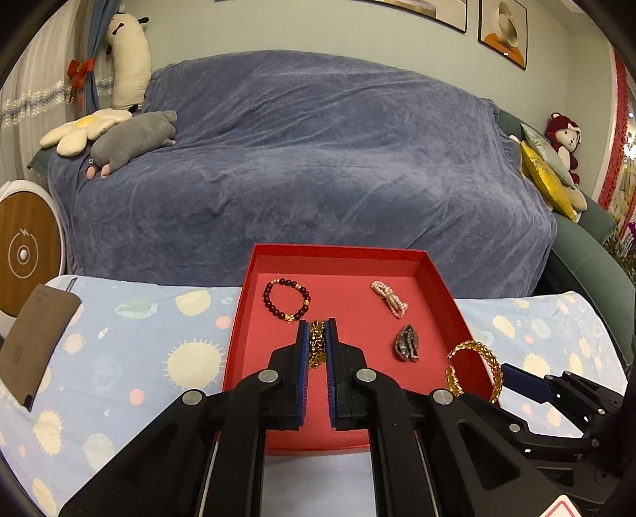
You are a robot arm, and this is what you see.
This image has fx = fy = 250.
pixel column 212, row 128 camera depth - 0.89 m
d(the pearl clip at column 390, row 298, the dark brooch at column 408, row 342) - 0.07 m
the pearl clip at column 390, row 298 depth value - 0.30 m
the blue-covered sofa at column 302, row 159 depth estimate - 0.73 m
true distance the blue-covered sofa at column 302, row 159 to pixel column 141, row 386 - 0.73 m
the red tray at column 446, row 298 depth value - 0.27 m
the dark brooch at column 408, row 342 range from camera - 0.25 m
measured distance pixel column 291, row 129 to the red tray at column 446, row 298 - 0.89 m
